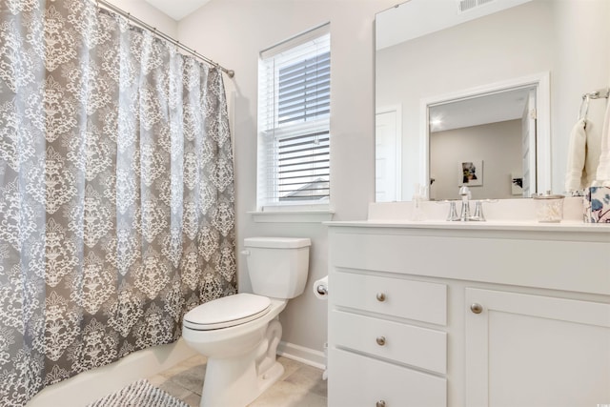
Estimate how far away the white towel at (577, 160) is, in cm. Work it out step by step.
Opposite edges: (581, 118), (573, 192)
Real size: about 29.1 cm
Size in pixels = sqrt((581 - 573)^2 + (192 - 118)^2) = 74 px
Focal length: about 290 px
Depth = focal length * real size / size in pixels = 290 * 29.1 / 74 = 114.0 cm
